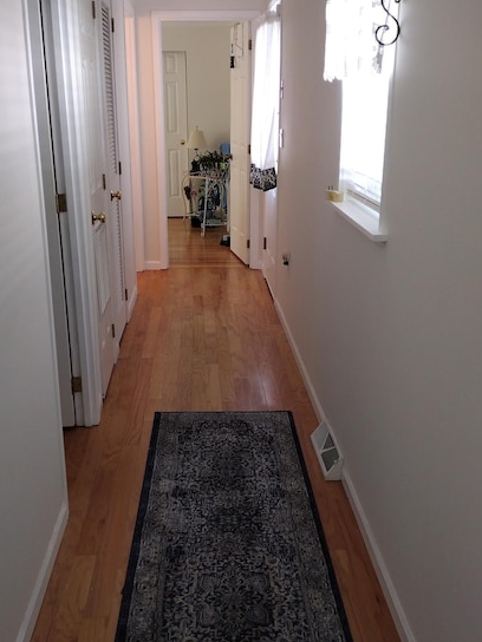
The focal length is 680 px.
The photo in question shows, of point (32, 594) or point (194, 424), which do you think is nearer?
point (32, 594)

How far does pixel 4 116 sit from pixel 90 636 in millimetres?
1461

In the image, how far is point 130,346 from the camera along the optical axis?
14.2 feet

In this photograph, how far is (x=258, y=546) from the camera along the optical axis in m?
2.35

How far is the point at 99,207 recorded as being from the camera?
11.9ft

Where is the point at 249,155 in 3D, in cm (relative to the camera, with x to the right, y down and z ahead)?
(7, -142, 589)

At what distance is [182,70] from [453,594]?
797 cm

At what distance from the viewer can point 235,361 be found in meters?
4.10

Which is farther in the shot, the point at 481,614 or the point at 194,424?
the point at 194,424

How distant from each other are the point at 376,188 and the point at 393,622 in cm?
143

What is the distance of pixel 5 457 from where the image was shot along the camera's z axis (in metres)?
1.70

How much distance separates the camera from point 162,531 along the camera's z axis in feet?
7.95

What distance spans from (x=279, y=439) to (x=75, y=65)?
187 cm

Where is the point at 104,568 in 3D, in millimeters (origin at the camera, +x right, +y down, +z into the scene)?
(-457, 829, 2224)

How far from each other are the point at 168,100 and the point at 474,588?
26.1ft

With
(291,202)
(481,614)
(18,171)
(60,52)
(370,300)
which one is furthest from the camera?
(291,202)

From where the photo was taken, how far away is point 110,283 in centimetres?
391

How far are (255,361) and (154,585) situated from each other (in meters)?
2.09

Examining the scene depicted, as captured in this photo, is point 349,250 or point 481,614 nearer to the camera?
point 481,614

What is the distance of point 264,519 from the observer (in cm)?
251

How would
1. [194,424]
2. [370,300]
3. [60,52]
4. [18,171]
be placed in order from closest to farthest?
1. [18,171]
2. [370,300]
3. [60,52]
4. [194,424]

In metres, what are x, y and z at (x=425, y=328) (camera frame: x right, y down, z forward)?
(0.46, 0.02, 1.72)

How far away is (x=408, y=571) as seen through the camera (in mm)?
1888
